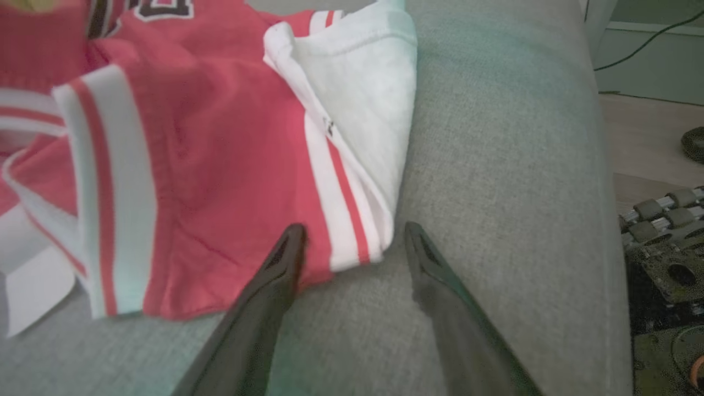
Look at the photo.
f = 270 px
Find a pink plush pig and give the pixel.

I'd need a view that shows the pink plush pig, and this one doesn't.

Which of the two, the spot at [311, 40] or the garment at [219, 165], is further from the camera?

the spot at [311, 40]

Does the camera see the spot at [114, 23] at a greater distance than the spot at [313, 378]?

yes

